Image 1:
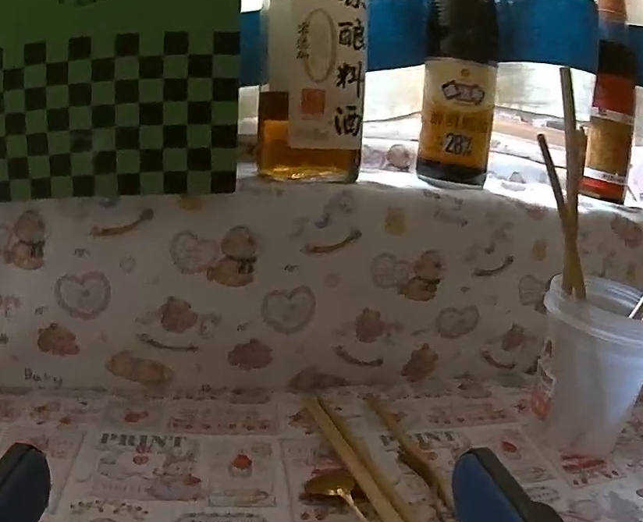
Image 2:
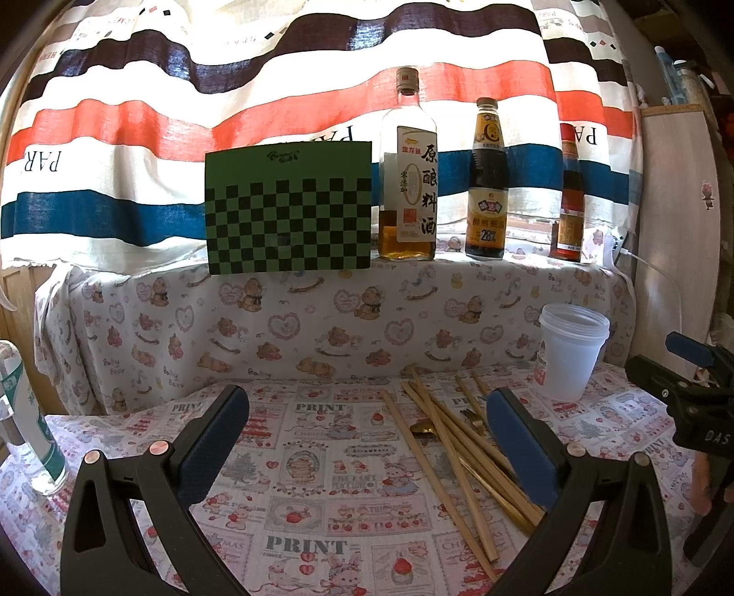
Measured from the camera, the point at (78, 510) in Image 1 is 19.8 centimetres away.
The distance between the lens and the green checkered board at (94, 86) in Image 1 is 22.9 centimetres.
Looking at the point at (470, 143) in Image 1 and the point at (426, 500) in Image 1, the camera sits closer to the point at (426, 500) in Image 1.
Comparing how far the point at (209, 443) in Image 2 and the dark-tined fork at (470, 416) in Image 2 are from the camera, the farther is the dark-tined fork at (470, 416) in Image 2.
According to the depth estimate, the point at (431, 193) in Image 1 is 33.0 centimetres from the camera.
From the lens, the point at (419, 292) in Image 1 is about 34.2 centimetres away.
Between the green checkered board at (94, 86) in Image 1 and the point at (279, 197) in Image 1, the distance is 13.1 centimetres.
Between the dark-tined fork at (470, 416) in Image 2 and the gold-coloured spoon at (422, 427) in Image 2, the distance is 5.8 centimetres.
